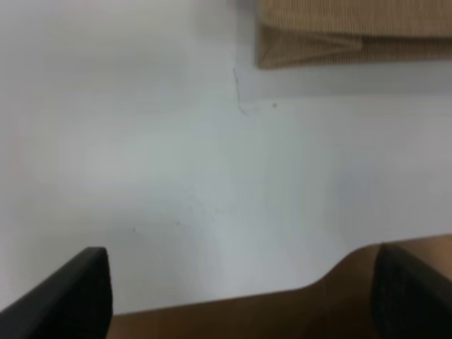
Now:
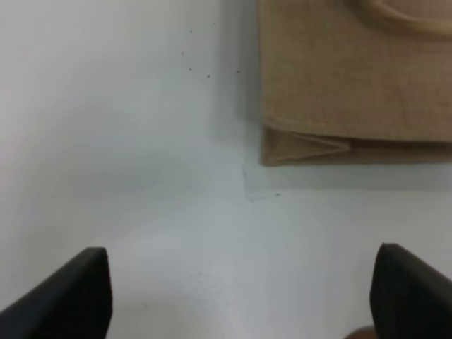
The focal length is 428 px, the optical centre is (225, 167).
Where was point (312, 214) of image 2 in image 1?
[314, 125]
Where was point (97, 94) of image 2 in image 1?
out of view
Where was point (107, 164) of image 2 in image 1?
[75, 72]
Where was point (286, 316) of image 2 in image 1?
[284, 238]
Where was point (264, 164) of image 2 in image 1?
[259, 67]
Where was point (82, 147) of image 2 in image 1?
[43, 51]
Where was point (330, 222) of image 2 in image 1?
[333, 134]
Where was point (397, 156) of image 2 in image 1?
[415, 52]
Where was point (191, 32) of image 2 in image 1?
out of view
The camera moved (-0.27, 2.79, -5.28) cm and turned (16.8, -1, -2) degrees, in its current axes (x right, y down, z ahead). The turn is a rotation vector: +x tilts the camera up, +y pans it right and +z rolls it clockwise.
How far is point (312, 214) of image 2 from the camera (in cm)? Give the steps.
Match in image 1: (314, 125)
Lens distortion: small
Corrected for the turn = (314, 125) rotated by (-16.8, 1, 2) degrees = (323, 255)
Parallax in y = 255 - 214 = 41 px
Pixels from centre = 255 - 167 = 88 px
Depth = (focal length * move down - pixels from centre * move ahead) / parallax = (428 * 2.79 - 88 * (-5.28)) / 41 = (1194.12 - (-464.64)) / 41 = 1658.76 / 41 = 40.5 cm
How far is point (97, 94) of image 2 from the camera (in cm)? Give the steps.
Match in image 1: out of view, so can't triangulate
Depth ~ 47.7 cm
